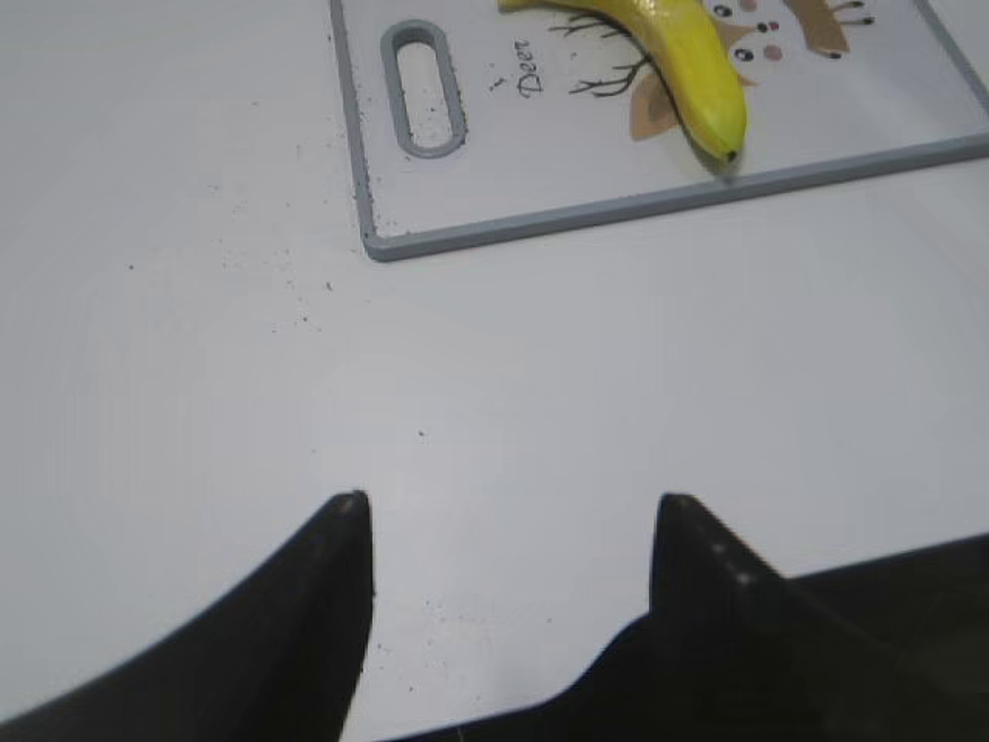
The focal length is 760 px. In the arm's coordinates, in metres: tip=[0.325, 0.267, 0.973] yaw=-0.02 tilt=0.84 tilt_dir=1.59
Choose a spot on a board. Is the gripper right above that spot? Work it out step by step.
Board: at (553, 116)
Spot straight below the gripper: (524, 668)
Offset right in the picture ≈ 0.018 m
Offset up in the picture ≈ 0.285 m
Picture right, in the arm's axes = (cos(yaw), sin(yaw)) = (cos(-0.02), sin(-0.02)) = (1.000, -0.020)
Picture up, in the arm's axes = (-sin(yaw), cos(yaw)) = (0.020, 1.000)
Move = offset right * picture right + offset up * picture up = 0.018 * (1.000, -0.020) + 0.285 * (0.020, 1.000) = (0.024, 0.285) m
New position = tip + move = (0.325, 0.267) + (0.024, 0.285) = (0.349, 0.552) m
Length of the move = sqrt(0.024^2 + 0.285^2) = 0.286 m
Lined up (within 0.02 m)? 0.286 >= 0.02, so no
